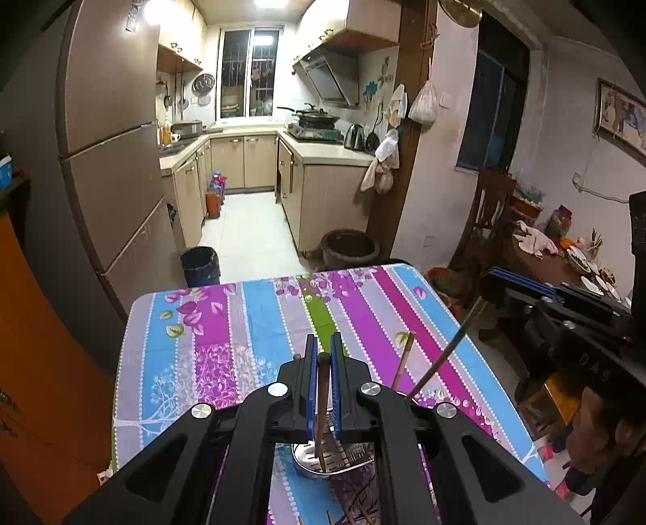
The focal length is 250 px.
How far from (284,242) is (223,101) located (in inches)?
87.51

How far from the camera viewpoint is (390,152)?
1.283 m

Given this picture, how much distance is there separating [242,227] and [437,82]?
200.0 centimetres

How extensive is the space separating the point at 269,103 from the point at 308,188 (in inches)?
87.09

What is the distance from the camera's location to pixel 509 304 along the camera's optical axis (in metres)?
0.116

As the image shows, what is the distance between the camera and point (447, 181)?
1.420m

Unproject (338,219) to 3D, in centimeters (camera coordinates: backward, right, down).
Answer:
(-174.8, 11.7, -39.9)

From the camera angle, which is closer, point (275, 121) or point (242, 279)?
point (242, 279)

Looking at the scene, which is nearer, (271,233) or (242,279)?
(242,279)

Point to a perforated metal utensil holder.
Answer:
(343, 463)

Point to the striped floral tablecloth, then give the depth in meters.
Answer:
[263,323], 0.501 meters

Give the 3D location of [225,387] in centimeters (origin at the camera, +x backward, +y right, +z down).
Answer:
(-38.1, -16.9, 19.7)

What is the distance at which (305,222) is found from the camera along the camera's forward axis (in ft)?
5.567

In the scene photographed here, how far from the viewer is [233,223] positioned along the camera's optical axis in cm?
230.0

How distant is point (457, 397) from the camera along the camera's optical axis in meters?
0.397

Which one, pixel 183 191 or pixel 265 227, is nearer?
pixel 183 191

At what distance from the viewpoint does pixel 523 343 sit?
3.777 feet

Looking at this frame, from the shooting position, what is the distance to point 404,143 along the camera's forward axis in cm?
123.8

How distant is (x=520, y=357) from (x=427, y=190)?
4.357ft

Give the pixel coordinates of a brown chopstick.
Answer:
[322,404]
